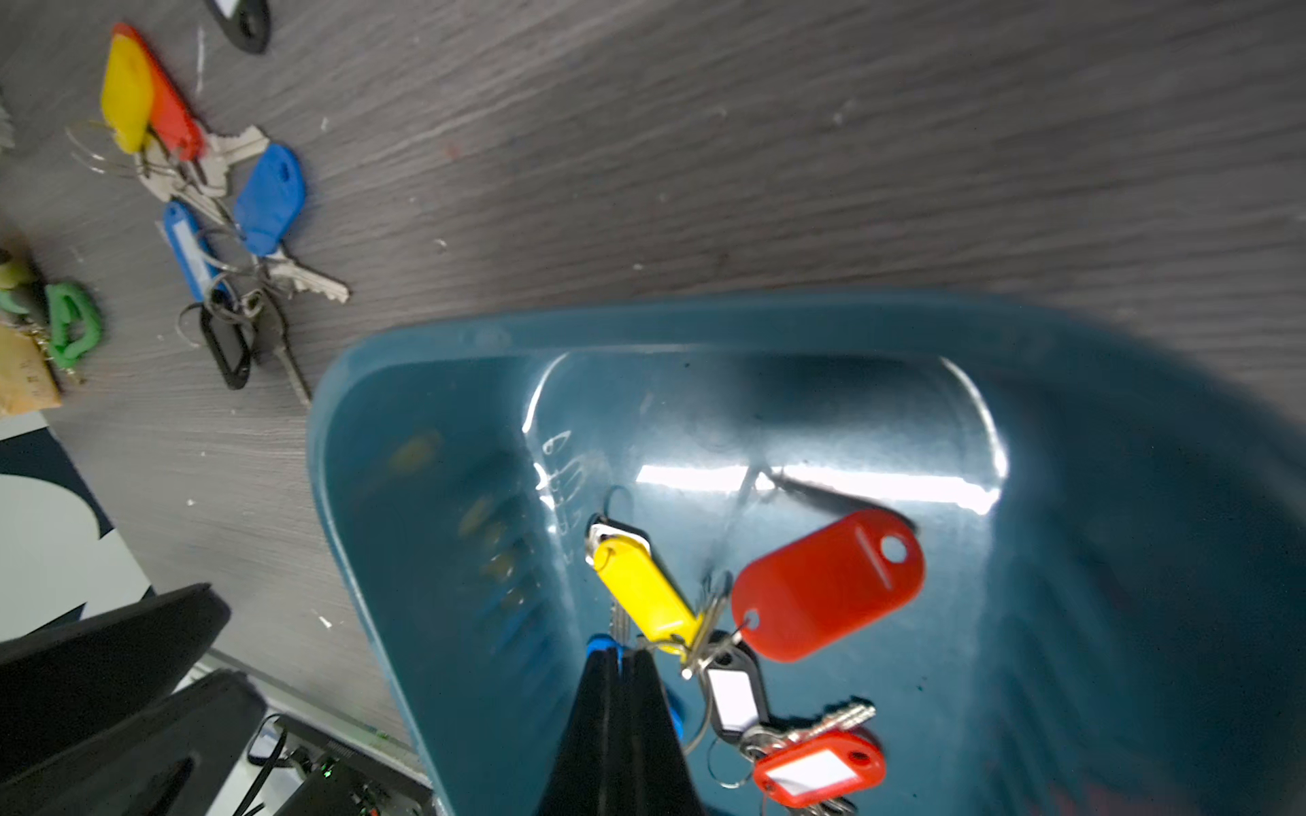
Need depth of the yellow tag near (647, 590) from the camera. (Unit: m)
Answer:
0.161 m.
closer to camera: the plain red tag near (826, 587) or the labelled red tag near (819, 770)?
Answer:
The plain red tag.
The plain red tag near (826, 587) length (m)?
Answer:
0.053 m.
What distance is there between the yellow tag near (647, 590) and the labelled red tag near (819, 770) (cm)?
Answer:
8.6 cm.
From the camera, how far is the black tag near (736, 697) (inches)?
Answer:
6.6 in.
